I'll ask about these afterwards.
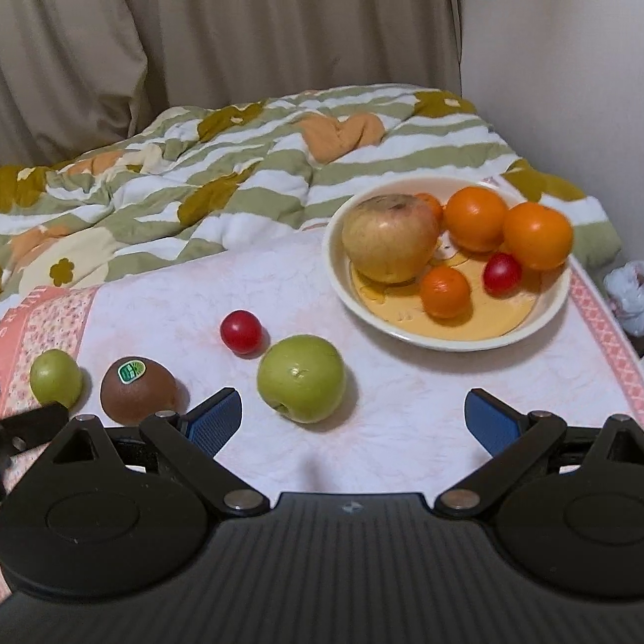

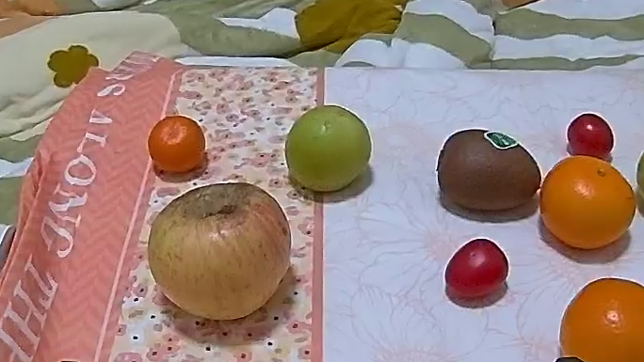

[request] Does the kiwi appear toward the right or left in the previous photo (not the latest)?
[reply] left
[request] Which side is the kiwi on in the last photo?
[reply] right
